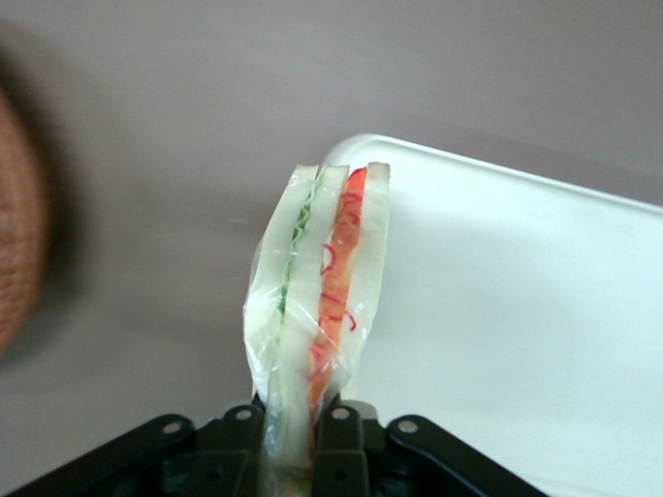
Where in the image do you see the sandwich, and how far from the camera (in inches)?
320,301, 5.4 inches
